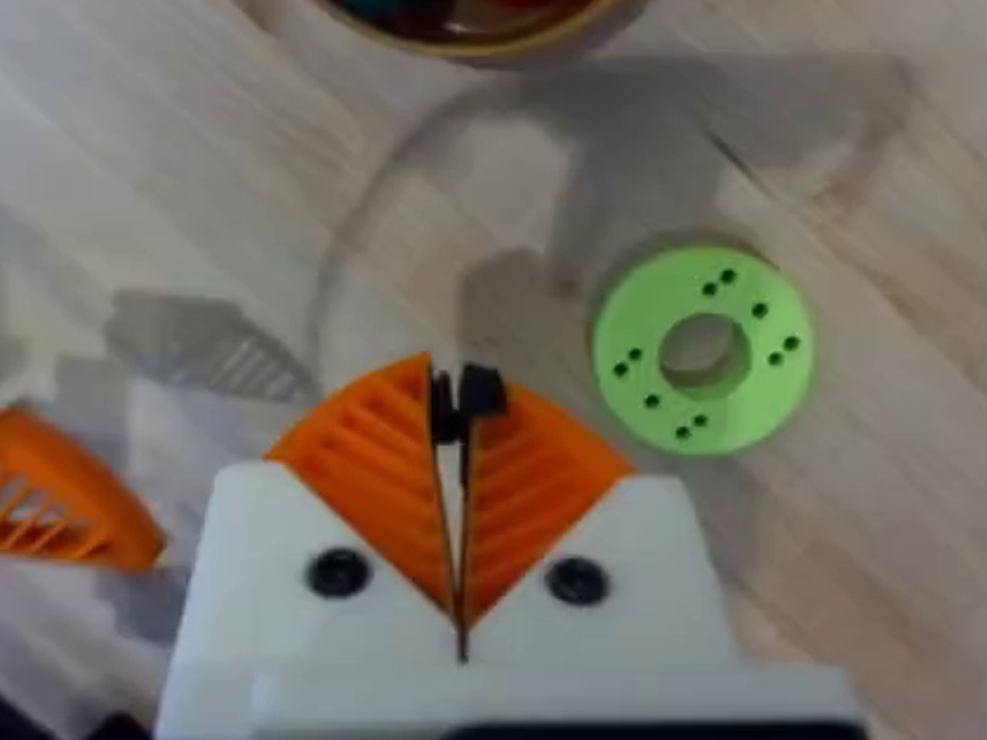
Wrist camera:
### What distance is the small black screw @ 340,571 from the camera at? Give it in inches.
The depth is 6 in.

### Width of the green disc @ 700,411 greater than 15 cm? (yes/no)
no

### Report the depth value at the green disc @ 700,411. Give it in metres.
About 0.36 m from the camera.

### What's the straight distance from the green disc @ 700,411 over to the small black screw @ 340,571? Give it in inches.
That's roughly 10 in.

